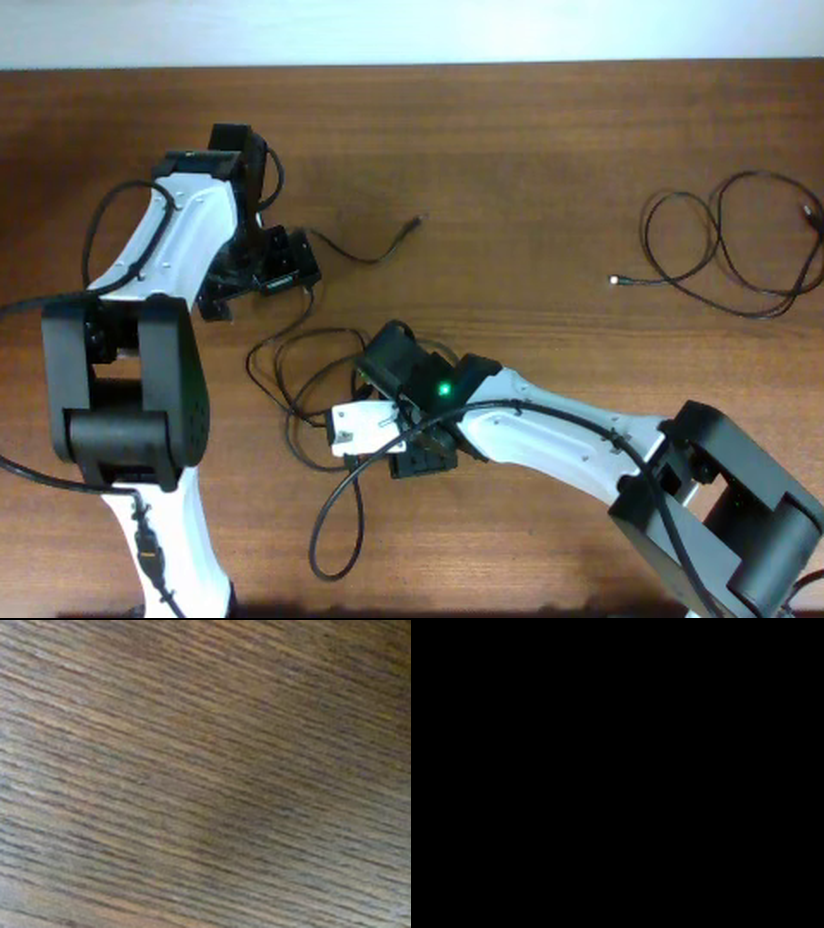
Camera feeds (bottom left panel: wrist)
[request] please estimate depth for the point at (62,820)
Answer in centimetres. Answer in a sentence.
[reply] The distance from the camera to the point at (62,820) is 11.9 centimetres.
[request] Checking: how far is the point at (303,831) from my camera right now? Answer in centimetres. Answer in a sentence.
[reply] The point at (303,831) lies at roughly 11.1 centimetres from the camera.
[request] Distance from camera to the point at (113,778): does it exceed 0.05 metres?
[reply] Yes.
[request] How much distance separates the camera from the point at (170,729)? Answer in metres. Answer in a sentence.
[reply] In this image, the depth of the point at (170,729) is roughly 0.108 metres.
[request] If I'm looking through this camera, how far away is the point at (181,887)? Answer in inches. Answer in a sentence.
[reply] The point at (181,887) sits 4.8 inches from the camera.
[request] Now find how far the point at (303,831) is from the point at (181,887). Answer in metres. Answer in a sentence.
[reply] The segment joining the point at (181,887) and the point at (303,831) has a length of 0.027 metres.
